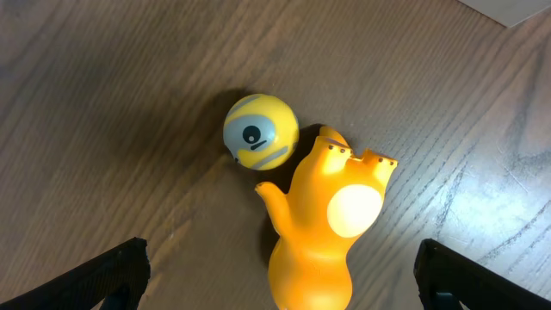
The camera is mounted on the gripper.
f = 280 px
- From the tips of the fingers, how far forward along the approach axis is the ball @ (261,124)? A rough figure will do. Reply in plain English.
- Projected onto the approach axis, the distance from the fingertips to the ball @ (261,124) comes to 0.11 meters.
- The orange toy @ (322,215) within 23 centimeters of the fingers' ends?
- Yes.
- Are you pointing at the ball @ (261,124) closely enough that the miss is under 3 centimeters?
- Yes.
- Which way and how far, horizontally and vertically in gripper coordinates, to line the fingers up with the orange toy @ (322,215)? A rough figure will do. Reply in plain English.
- In the end effector's frame, pointing the fingers straight at the orange toy @ (322,215) calls for a shift of 0.03 meters to the right and 0.04 meters down.
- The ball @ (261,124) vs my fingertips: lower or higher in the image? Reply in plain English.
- The ball @ (261,124) is higher in the image.
